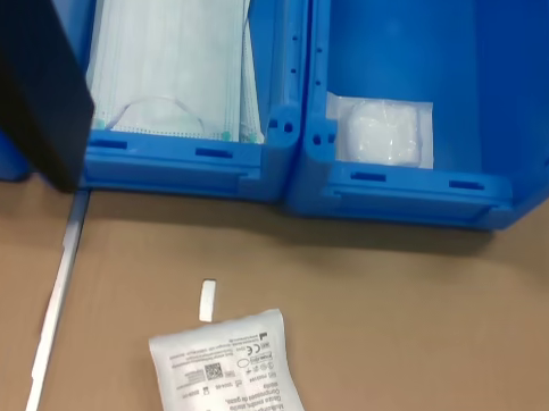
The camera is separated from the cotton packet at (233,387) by 37.0 centimetres.
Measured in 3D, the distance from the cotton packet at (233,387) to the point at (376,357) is 9.5 centimetres.
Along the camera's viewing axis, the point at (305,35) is 37.4 centimetres out.
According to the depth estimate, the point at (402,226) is 46.4 centimetres from the camera.
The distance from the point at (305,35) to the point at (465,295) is 19.5 centimetres.
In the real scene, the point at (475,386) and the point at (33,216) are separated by 28.6 centimetres, point to point.
